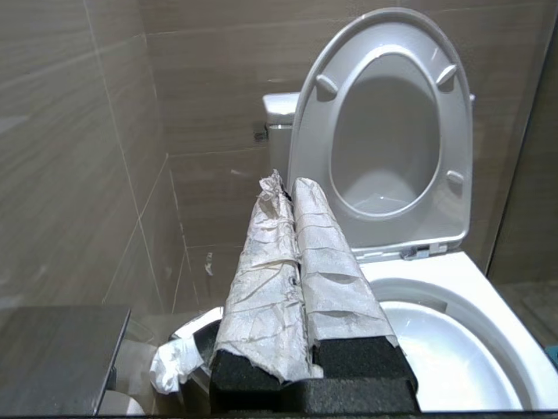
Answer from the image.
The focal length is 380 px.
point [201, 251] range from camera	120.2 centimeters.
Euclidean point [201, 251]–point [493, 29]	99.4 centimeters.
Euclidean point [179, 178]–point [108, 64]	47.3 centimeters.
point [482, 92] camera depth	102.9 centimeters.
